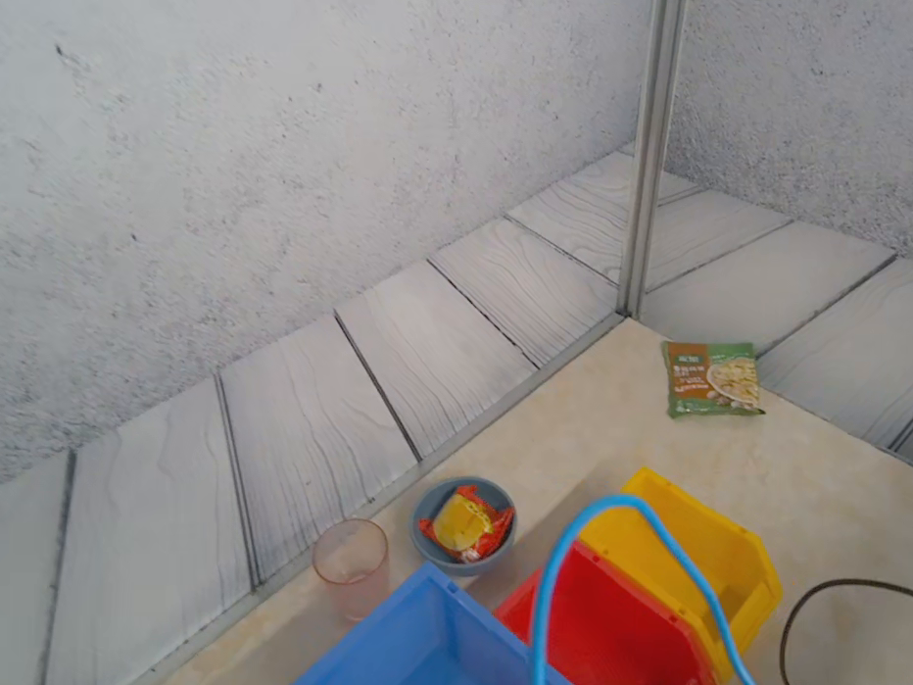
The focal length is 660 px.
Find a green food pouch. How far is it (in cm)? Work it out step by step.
Position in the image: (710, 371)
Edge pixels: (669, 379), (756, 376)
Apparent size = sqrt((756 - 669)^2 + (379 - 376)^2) = 87 px
True size ≈ 11.8 cm
Depth = focal length * true size / apparent size = 660 * 11.8 / 87 = 89.5 cm
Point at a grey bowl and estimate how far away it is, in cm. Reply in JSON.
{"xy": [436, 494], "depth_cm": 73.6}
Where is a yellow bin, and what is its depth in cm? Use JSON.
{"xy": [730, 556], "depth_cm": 66.6}
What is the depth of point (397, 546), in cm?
73.1
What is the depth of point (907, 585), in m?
0.692
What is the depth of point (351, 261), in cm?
62.5
